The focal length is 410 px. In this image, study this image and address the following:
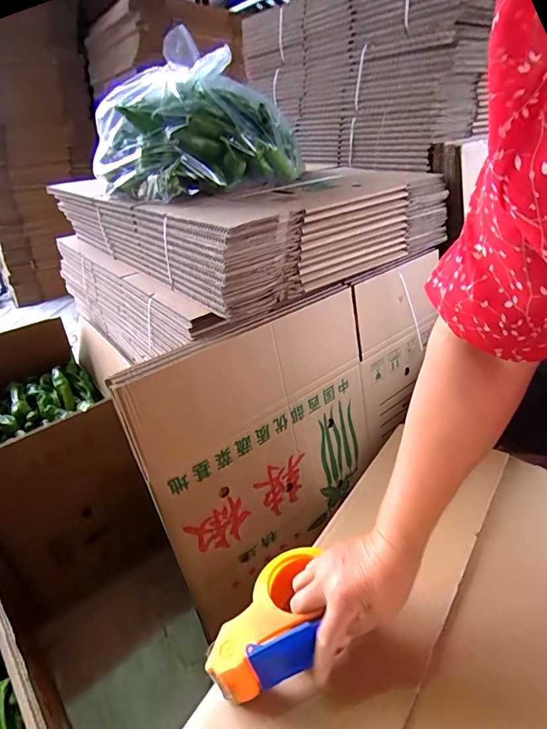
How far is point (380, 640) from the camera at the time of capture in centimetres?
40.9

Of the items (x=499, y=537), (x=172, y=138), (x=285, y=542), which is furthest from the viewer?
(x=285, y=542)

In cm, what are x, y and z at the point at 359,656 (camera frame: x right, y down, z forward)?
(8.5, 28.8, 40.0)

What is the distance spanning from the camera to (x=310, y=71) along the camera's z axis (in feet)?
3.732

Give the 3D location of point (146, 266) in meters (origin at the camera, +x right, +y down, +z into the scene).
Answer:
(-0.270, -0.209, 0.866)

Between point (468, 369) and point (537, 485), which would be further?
point (537, 485)

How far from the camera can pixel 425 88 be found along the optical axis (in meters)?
0.923

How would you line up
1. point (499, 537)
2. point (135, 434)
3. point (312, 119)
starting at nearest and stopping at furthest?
point (499, 537) → point (135, 434) → point (312, 119)

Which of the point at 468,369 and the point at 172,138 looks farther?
the point at 172,138

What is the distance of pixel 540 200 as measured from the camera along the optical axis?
219 mm

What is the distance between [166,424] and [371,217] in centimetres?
56.5

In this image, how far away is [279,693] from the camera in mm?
402

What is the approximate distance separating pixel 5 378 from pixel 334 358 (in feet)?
3.139

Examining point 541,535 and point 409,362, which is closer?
point 541,535

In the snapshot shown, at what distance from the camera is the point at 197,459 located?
705 millimetres

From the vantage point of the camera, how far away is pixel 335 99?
1.101 meters

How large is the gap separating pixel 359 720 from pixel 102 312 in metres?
0.968

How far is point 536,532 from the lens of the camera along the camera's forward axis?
1.665ft

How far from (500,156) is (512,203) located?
27 millimetres

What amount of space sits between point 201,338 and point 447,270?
45.0 cm

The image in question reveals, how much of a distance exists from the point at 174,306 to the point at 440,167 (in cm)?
74.1

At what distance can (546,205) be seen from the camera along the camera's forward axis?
0.717 feet

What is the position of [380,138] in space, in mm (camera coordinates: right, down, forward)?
(271, -571, 1025)
